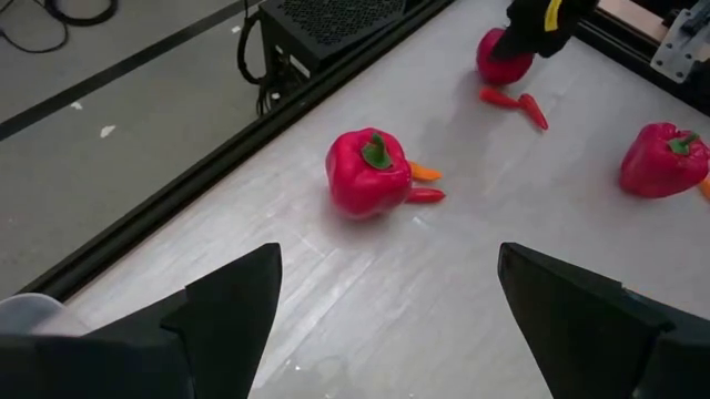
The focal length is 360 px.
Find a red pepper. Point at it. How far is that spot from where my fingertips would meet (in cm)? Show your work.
Where the fingertips would meet: at (391, 265), depth ≈ 11.0 cm
Red pepper: at (368, 172), depth ≈ 29.1 cm
Ahead = object depth - fingertip depth = 29.1 - 11.0 = 18.1 cm
Right of the fingertips ≈ -0.1 cm
Down from the fingertips ≈ -4.4 cm
Straight-line distance = √(ahead² + right² + down²) = √(18.1² + (-0.1)² + (-4.4)²) = 18.6 cm
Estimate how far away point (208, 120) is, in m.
1.352
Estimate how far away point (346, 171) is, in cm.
29.0
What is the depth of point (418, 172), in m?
0.376
